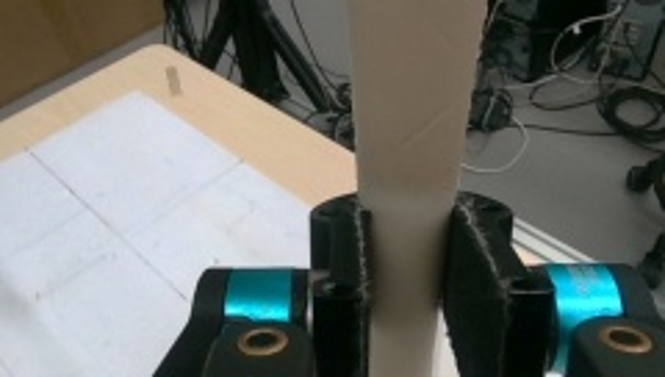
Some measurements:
the point at [62, 361] depth value: 43.4 cm.
the point at [142, 106] depth value: 65.7 cm.
the point at [311, 167] depth value: 57.1 cm.
